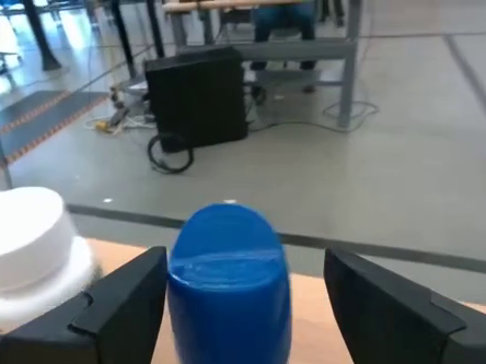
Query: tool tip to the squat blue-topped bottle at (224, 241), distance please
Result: 0.4 inches
